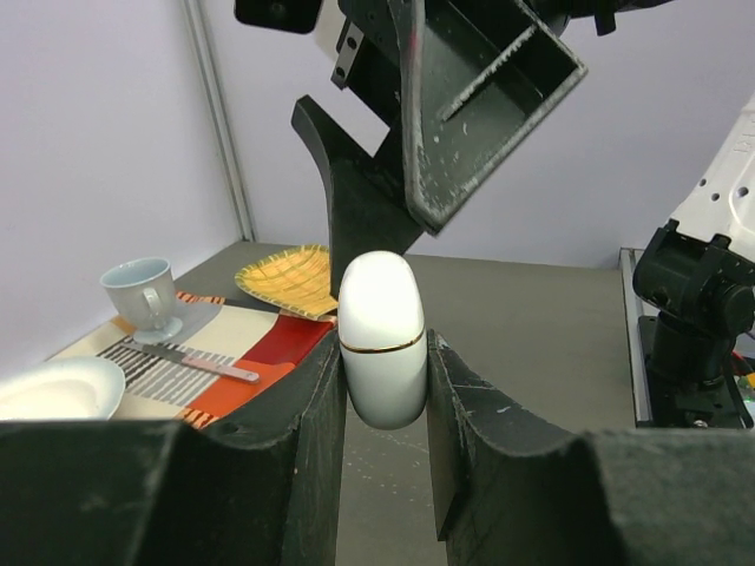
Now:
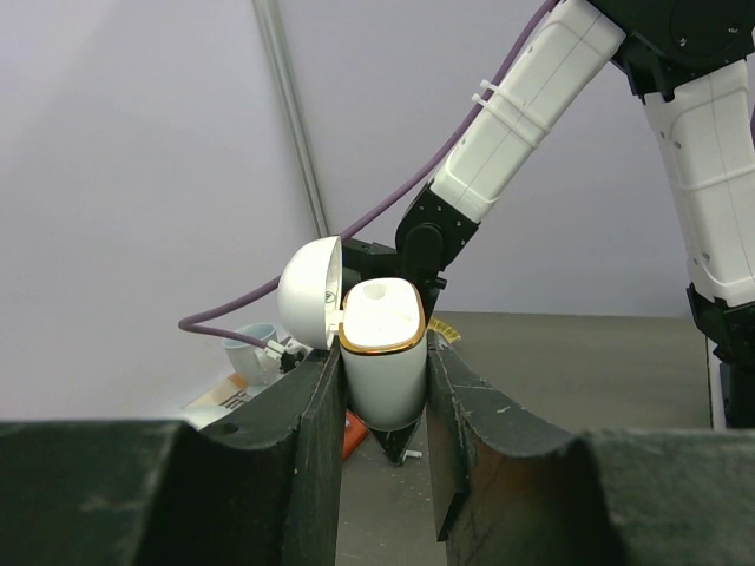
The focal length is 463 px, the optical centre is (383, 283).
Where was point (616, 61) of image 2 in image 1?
moved
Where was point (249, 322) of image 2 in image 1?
[138, 257]
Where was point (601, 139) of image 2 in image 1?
hidden
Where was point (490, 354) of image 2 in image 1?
hidden
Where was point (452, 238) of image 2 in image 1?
moved
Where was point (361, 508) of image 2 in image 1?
hidden
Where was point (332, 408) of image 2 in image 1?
on the gripper
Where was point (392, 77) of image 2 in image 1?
out of view
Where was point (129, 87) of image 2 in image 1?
out of view
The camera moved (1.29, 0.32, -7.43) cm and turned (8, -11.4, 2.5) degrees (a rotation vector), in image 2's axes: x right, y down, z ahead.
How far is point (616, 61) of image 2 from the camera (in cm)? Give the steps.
In image 1: it moved, so can't triangulate
Estimated depth ≈ 38.2 cm
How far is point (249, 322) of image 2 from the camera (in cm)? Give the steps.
In image 1: (138, 257)
Lens distortion: small
With the camera's turn undone = (138, 257) rotated by (-8, 11.4, -2.5) degrees = (246, 329)
Shift in y = 329 - 322 = 7 px, too small to triangulate
Estimated depth ≈ 89.5 cm
